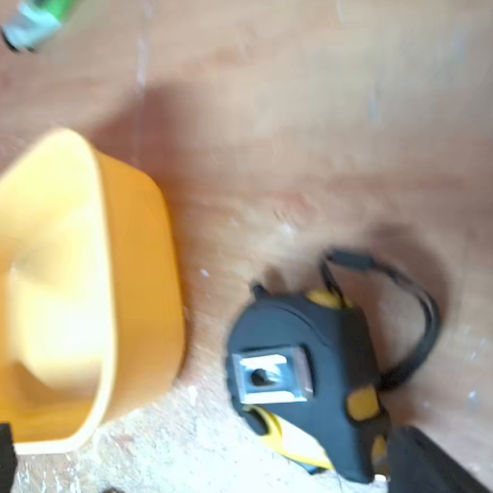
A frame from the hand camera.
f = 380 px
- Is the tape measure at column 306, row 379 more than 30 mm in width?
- Yes.
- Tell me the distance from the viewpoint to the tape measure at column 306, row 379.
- Approximately 0.147 m.
